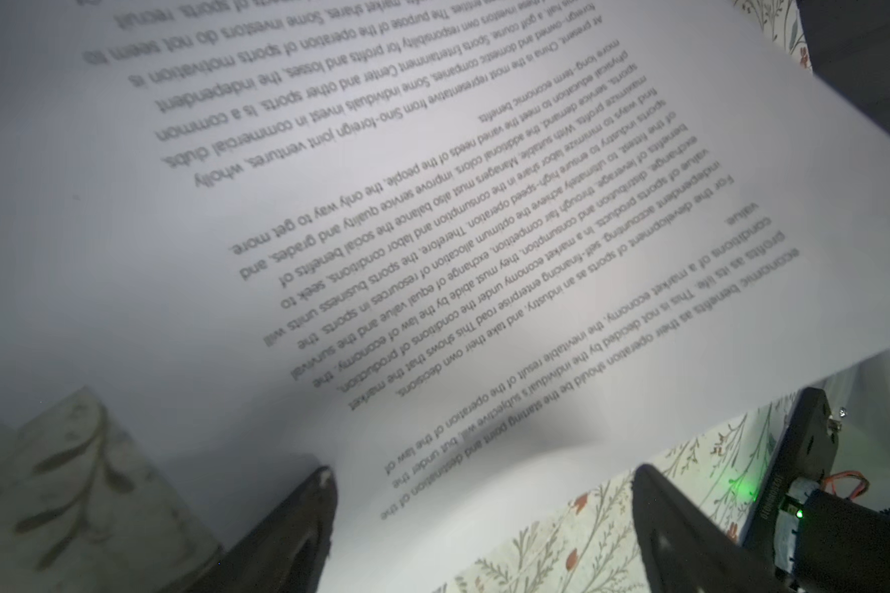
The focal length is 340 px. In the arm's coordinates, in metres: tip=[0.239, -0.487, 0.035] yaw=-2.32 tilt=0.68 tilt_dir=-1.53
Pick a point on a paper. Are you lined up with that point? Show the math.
Paper: at (514, 229)
Where the gripper would land, going straight down: (450, 457)
Offset right in the picture ≈ 0.022 m
Offset up in the picture ≈ 0.071 m
Picture right, in the arm's axes = (cos(yaw), sin(yaw)) = (cos(-2.32), sin(-2.32)) = (-0.681, -0.732)
Picture up, in the arm's axes = (-sin(yaw), cos(yaw)) = (0.732, -0.681)
Move = offset right × picture right + offset up × picture up = 0.022 × (-0.681, -0.732) + 0.071 × (0.732, -0.681) = (0.037, -0.064) m
New position = tip + move = (0.239, -0.487) + (0.037, -0.064) = (0.276, -0.551) m
Distance to move = √(0.037² + (-0.064)²) = 0.074 m
Lined up (within 0.02 m)? 0.074 ≥ 0.02, so no
